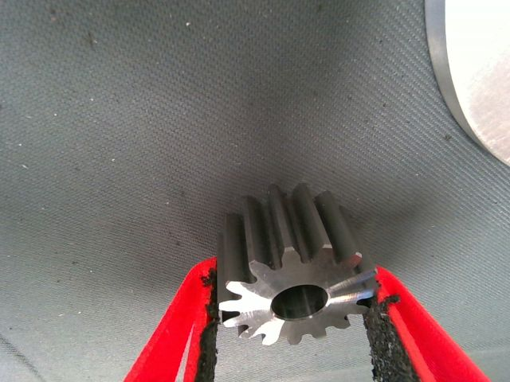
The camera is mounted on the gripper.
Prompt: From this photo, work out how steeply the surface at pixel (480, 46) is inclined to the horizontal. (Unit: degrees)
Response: 9

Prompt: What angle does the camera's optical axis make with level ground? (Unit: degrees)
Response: 54

